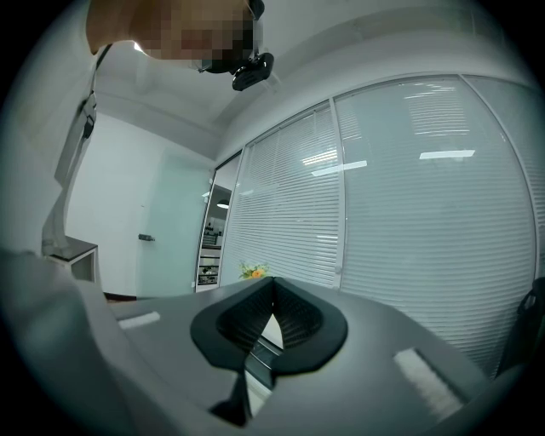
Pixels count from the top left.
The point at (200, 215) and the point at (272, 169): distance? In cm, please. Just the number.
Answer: 151.6
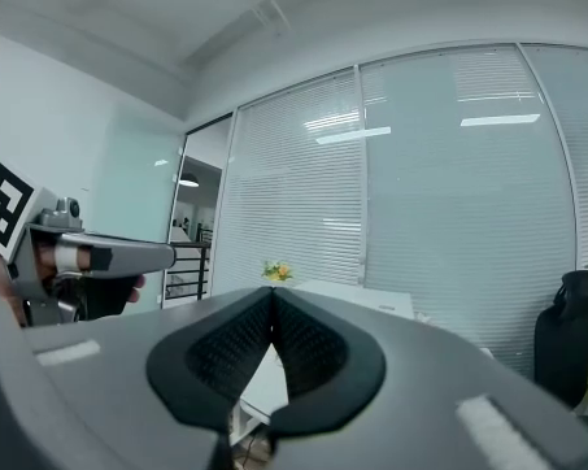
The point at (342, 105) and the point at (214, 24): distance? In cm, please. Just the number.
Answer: 186.1
